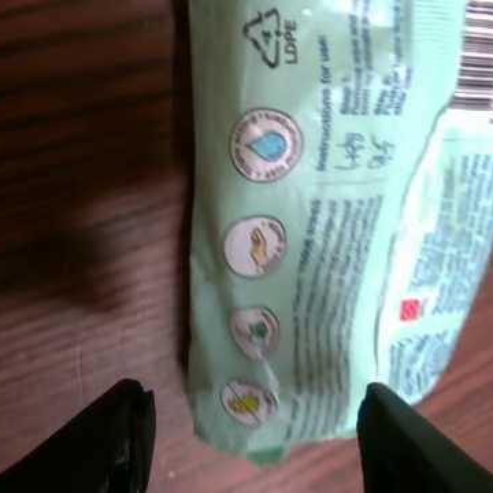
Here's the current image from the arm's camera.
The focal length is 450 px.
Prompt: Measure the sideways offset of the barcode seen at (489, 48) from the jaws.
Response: I'd say 4.7 cm right.

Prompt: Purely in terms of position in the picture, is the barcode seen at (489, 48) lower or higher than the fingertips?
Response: In the picture, the barcode seen at (489, 48) appears higher than the fingertips.

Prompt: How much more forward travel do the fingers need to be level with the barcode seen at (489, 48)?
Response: Looks like 2.1 cm.

